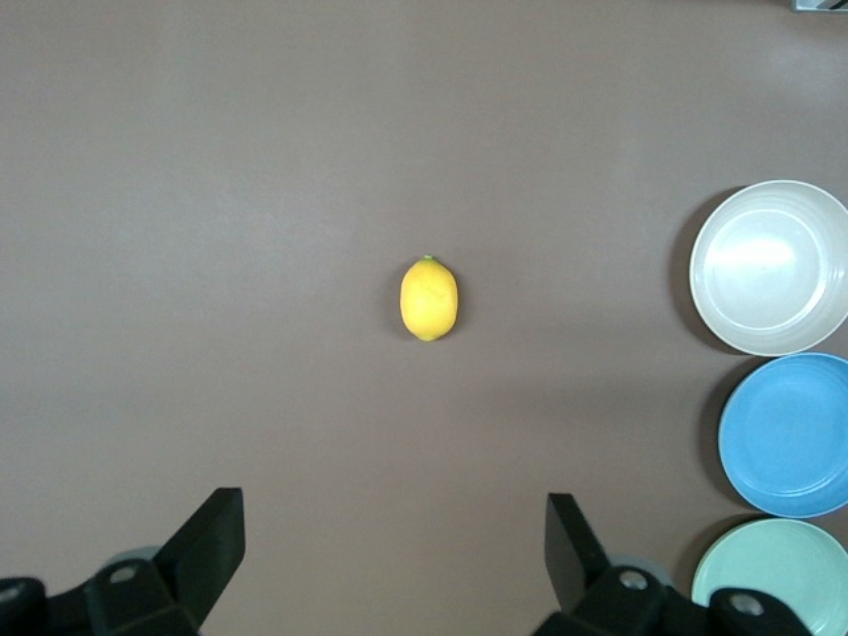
For the fingertips to be even with the lemon, the arm must advance 37.9 centimetres.
To reach the lemon, the hand has to go right.
In image space, the end effector points at the lemon after moving up.
